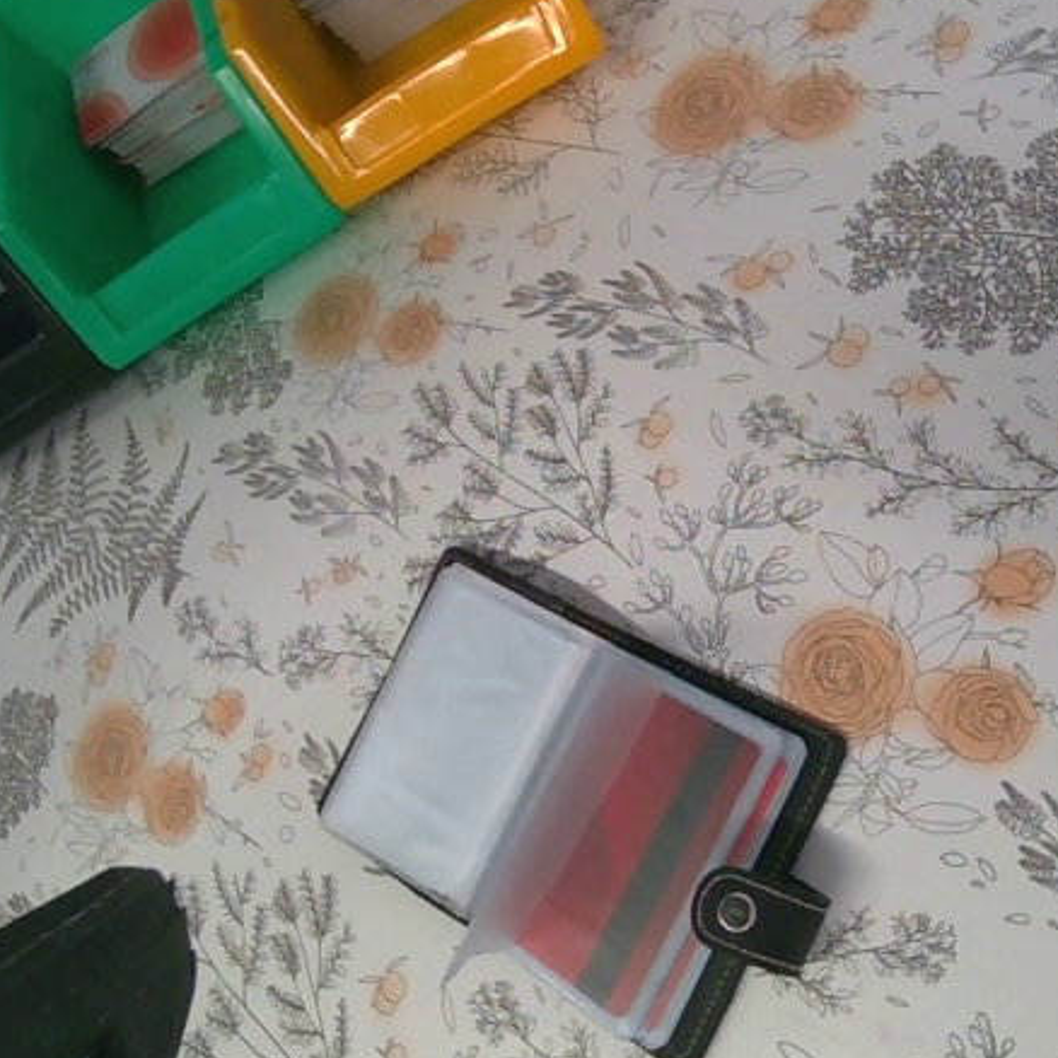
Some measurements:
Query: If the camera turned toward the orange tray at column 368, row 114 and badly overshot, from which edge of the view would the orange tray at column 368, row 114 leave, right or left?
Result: right
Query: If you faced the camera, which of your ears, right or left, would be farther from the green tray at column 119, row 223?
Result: left
